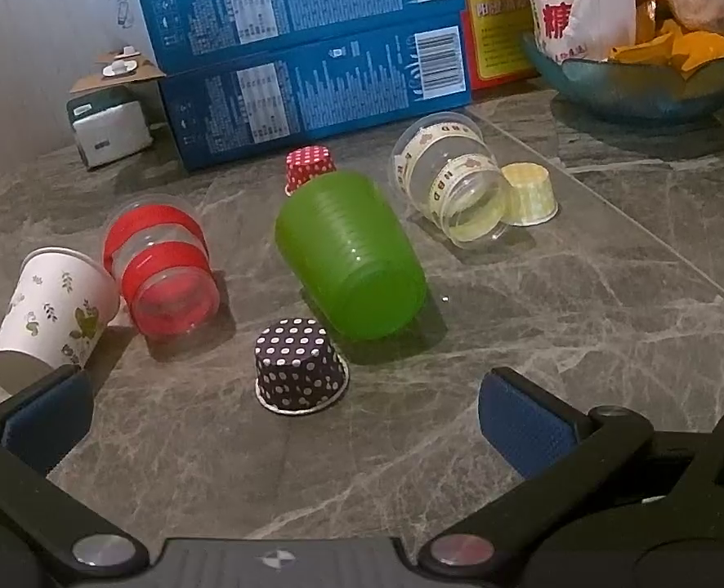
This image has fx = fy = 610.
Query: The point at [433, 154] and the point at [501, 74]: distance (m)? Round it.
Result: 0.32m
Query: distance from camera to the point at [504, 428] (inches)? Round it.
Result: 5in
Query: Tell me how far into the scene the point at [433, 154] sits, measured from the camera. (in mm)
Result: 385mm
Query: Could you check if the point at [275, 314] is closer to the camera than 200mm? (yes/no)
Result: No
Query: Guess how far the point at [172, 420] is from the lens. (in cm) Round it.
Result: 31cm
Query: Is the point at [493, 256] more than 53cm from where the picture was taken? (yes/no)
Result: No
